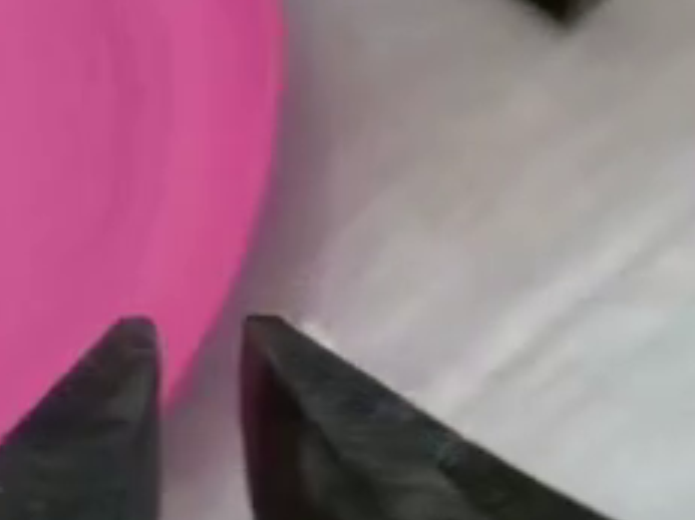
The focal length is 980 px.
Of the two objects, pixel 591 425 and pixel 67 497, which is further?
pixel 591 425

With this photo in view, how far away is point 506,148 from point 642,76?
0.91 inches

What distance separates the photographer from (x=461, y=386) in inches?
5.70

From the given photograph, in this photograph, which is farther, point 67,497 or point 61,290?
point 61,290

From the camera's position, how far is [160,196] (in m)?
0.157

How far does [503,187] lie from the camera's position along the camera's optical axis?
0.508 ft

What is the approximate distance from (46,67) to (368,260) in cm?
6.8

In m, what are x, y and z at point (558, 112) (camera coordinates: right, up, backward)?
(0.031, 0.023, -0.159)

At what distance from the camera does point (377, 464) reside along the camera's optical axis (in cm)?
7.2

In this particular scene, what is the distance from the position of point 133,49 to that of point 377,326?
0.213ft

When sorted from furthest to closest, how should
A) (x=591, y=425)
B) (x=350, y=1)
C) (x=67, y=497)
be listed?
1. (x=350, y=1)
2. (x=591, y=425)
3. (x=67, y=497)

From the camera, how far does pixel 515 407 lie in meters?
0.144

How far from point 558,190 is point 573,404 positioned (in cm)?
3.2

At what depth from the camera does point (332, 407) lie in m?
0.082

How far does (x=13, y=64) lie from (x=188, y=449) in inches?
3.07

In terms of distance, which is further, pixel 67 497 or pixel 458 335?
pixel 458 335

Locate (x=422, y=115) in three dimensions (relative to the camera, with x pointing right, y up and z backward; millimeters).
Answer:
(11, 23, -159)

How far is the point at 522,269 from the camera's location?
0.493 feet

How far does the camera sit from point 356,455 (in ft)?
0.242

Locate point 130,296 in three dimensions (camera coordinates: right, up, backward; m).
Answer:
(-0.034, -0.006, -0.152)

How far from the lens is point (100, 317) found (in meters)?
0.152

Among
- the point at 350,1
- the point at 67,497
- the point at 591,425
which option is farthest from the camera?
the point at 350,1

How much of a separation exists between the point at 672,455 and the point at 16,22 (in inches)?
4.99
